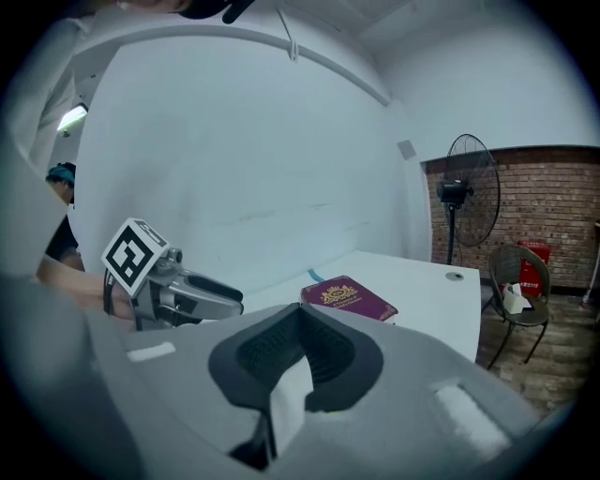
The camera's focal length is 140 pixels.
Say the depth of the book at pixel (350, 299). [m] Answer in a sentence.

Its depth is about 0.318 meters.

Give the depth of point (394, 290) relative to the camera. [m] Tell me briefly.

0.371 meters from the camera.

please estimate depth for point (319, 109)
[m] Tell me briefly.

Estimated at 0.629 meters.

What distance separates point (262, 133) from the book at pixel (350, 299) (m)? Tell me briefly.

Somewhere around 0.657 meters.

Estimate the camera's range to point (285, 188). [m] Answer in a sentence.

It's about 0.557 meters away.

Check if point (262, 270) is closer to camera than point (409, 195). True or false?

true

